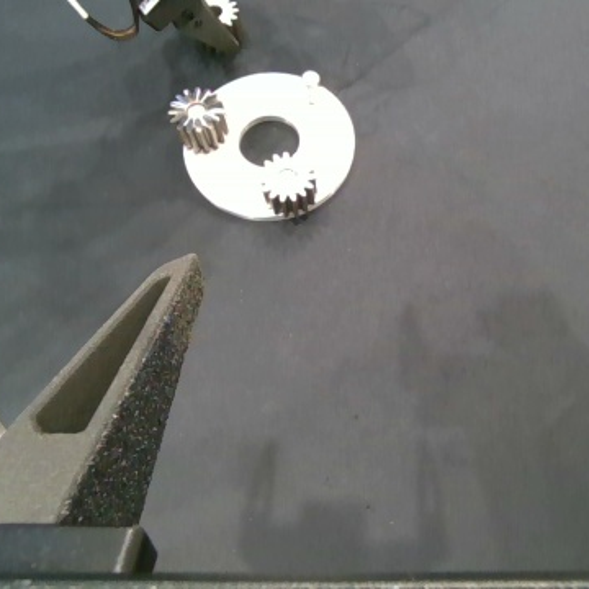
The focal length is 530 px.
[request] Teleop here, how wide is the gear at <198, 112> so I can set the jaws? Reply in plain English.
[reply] The true width of the gear at <198, 112> is 0.039 m.
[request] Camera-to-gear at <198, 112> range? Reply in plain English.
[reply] The range from the camera to the gear at <198, 112> is 0.402 m.
